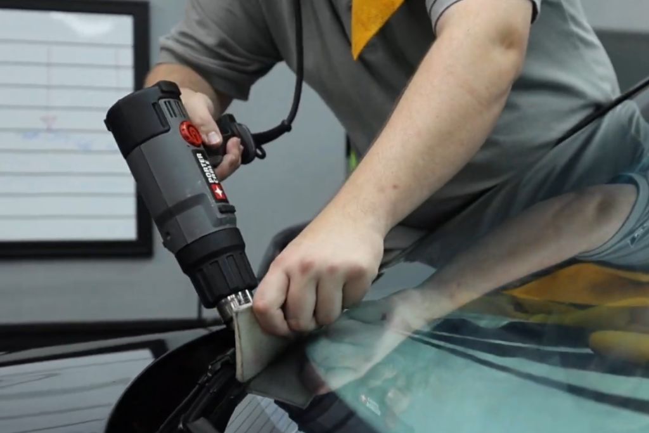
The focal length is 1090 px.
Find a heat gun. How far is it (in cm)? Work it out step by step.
Pixel: (185, 192)
Endpoints: (142, 90), (236, 305)
Span in pixels = √((236 − 142)² + (305 − 90)²) = 235 px
True span ≈ 22.0 cm
Distance from the camera = focal length × true span / span in pixels = 1090 × 22.0 / 235 = 102.0 cm
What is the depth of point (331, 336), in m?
0.926
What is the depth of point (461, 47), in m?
0.911
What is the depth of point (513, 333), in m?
0.841
